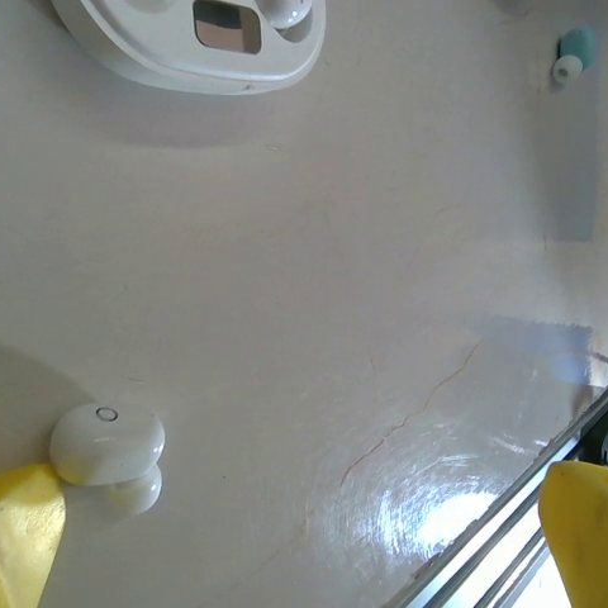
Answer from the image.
(1) If the loose white plastic earbud near (108, 441) were knocked directly away from the small pale blue bud near (570, 57), would it slide toward the left or right edge of the picture?
Solution: Left
(2) When the small pale blue bud near (570, 57) is dragged toward the photo's centre, which side of it trails, right or left?
Solution: Right
(3) Is the loose white plastic earbud near (108, 441) farther from the left or right edge of the photo?
Solution: Right
